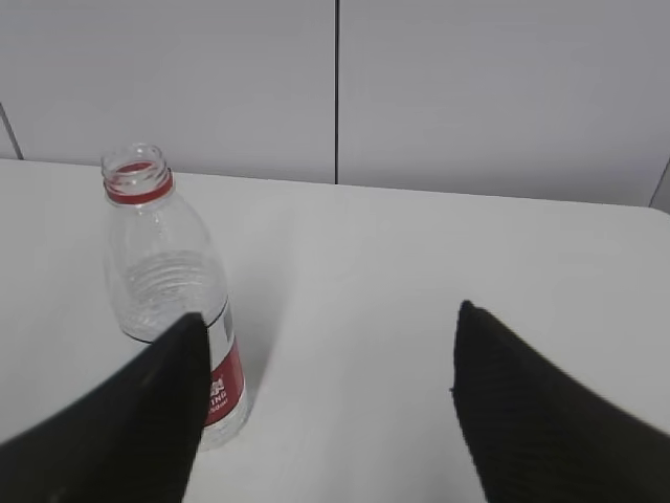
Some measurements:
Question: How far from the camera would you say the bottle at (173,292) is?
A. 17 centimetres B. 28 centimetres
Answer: B. 28 centimetres

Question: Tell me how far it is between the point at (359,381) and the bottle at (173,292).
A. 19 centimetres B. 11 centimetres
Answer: A. 19 centimetres

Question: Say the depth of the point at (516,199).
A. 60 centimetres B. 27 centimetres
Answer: A. 60 centimetres

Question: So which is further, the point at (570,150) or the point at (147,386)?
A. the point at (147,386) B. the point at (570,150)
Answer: B. the point at (570,150)

